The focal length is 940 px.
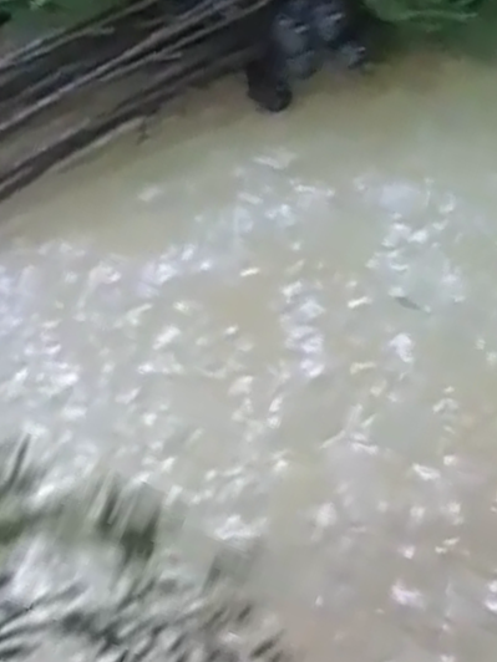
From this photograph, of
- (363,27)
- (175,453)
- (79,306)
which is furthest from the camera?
(363,27)

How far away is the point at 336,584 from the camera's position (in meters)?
0.371

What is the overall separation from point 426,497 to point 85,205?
229 millimetres

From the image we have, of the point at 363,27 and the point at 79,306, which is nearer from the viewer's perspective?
the point at 79,306

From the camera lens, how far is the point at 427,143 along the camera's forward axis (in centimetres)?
50.3

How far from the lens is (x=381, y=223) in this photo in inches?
18.53

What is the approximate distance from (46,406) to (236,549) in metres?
0.110

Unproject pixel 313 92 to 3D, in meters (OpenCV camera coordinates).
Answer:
(0.036, -0.133, 0.519)

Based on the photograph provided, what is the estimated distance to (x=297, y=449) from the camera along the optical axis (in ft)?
1.325

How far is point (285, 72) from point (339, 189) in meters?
0.072

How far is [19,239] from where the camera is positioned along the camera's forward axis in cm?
48.0

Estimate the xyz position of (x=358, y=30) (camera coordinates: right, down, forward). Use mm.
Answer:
(60, -165, 507)

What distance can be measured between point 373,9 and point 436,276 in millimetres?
149

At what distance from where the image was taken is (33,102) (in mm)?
496

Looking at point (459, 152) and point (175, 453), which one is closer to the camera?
point (175, 453)

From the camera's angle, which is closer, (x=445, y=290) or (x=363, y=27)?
(x=445, y=290)

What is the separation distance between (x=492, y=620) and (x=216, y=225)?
22.9cm

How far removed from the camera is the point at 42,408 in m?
0.425

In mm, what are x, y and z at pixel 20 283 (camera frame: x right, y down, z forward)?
(-110, -24, 467)

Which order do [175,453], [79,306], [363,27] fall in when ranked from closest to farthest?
1. [175,453]
2. [79,306]
3. [363,27]

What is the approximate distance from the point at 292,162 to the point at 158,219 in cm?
7.8

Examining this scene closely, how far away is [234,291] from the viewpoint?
0.454 m

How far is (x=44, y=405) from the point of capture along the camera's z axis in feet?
1.399
